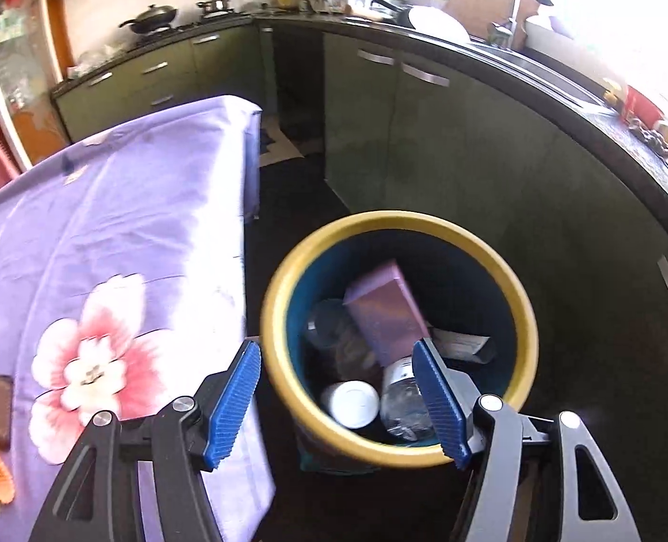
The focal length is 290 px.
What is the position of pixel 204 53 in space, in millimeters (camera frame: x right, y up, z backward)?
(-717, 1224, -1187)

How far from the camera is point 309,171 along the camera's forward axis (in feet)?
4.43

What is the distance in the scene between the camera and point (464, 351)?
0.25 metres

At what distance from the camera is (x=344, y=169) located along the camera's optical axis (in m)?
1.02

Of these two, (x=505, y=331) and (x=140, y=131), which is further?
(x=140, y=131)

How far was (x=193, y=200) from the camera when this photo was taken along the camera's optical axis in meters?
0.23

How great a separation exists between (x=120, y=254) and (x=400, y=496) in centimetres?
79.5

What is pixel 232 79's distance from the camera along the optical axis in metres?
1.39

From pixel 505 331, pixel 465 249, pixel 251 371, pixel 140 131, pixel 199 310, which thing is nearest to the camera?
pixel 251 371

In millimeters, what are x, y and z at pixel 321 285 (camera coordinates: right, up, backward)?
(-12, -14, -285)

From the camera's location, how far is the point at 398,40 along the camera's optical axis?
0.48m

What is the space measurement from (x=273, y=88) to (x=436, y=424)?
1.72 metres

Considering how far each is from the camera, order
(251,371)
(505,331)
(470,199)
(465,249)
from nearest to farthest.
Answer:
1. (251,371)
2. (505,331)
3. (465,249)
4. (470,199)

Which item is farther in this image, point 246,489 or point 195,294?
point 195,294

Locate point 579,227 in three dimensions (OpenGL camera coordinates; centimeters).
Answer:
(36.4, 6.6, -31.9)

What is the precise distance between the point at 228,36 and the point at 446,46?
1429mm

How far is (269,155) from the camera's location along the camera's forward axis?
1459mm

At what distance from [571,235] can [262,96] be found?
1788 mm

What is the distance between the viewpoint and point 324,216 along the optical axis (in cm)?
115.3

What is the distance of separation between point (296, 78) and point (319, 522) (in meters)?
1.56

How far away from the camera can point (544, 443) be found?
0.06 m

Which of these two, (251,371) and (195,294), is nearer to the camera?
(251,371)

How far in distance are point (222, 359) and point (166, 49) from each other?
1.76 metres
